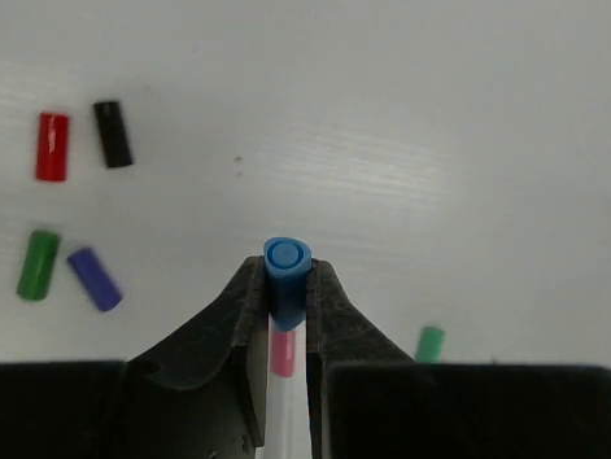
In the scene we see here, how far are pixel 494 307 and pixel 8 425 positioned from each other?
1.092 ft

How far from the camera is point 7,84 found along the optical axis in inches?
8.44

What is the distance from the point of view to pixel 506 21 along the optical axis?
0.970 ft

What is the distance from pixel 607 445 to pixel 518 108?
1.030 ft

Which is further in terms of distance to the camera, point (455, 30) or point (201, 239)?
point (455, 30)

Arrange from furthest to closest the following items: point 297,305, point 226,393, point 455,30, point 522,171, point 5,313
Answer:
point 522,171, point 455,30, point 5,313, point 297,305, point 226,393

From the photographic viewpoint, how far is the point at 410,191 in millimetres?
293

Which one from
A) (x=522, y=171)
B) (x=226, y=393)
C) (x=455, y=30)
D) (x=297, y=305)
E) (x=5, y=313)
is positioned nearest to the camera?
(x=226, y=393)

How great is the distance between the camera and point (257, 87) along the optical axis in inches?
9.91

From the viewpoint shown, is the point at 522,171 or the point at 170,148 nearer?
the point at 170,148

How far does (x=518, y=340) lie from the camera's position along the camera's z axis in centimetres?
34.3

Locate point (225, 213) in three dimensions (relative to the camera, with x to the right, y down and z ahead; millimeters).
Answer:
(-41, -8, 258)

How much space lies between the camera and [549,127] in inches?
12.62

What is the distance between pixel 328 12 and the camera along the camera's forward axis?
25.7 cm

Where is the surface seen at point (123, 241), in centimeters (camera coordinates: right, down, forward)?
(-8.7, 0.6, 24.3)

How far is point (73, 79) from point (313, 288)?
0.554 ft

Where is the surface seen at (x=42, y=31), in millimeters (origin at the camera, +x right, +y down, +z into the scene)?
(-113, -85, 215)

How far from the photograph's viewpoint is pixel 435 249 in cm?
30.6

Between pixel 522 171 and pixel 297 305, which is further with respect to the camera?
pixel 522 171

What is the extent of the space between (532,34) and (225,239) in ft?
0.73

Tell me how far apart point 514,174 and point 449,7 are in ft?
0.36

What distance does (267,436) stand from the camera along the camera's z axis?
286 millimetres

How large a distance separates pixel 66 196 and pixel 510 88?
0.26 metres
